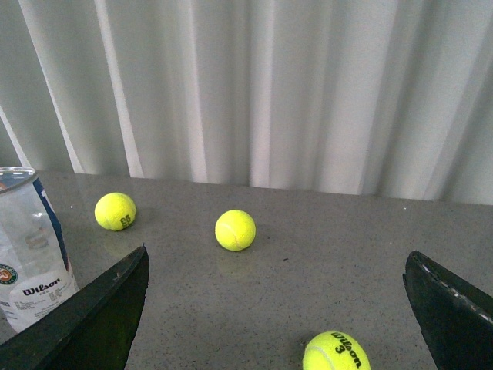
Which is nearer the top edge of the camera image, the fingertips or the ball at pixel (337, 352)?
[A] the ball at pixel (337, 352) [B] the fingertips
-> [B]
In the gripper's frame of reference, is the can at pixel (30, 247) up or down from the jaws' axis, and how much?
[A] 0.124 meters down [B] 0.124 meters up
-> [A]
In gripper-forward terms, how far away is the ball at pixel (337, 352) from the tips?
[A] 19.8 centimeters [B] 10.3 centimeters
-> [B]
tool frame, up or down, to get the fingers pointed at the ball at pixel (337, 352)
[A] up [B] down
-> [B]
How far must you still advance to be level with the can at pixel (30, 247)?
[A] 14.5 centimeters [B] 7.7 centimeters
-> [A]
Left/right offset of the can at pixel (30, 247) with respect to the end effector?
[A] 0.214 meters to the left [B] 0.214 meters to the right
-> [A]
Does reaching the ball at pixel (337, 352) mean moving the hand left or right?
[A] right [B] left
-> [A]
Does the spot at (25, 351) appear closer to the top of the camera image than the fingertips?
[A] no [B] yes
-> [A]
